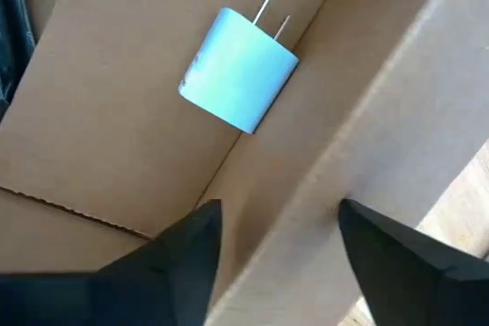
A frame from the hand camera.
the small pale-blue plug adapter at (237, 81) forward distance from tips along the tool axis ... 5.2 cm
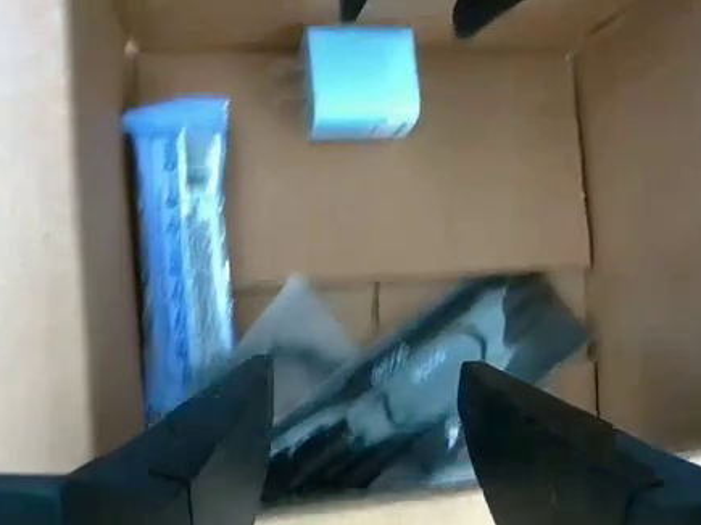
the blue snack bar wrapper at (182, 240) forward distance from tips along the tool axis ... 10.0 cm
